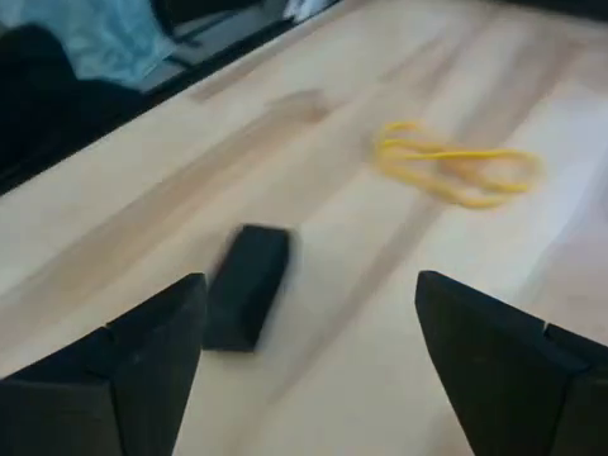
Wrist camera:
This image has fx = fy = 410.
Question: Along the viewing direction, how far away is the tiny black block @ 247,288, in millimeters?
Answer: around 144 mm

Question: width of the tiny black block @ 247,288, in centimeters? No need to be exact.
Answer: around 2 cm

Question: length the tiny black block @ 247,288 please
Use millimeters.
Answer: around 50 mm

